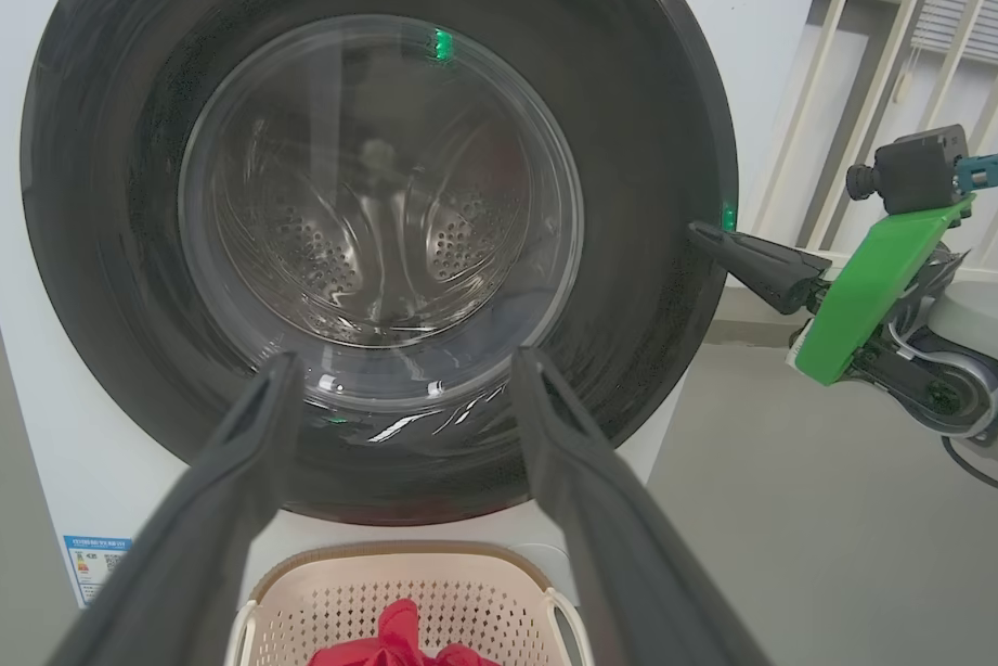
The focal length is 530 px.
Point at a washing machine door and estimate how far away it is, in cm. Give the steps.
Pixel: (99, 219)
Opposite edges: (24, 209), (729, 209)
Size in the image = 729 - 24 = 705 px
Real size ~ 46.6 cm
Depth = focal length * real size / size in the image = 530 * 46.6 / 705 = 35.0 cm
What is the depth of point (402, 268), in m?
0.452
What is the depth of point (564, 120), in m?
0.364
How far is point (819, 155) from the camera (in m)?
1.421
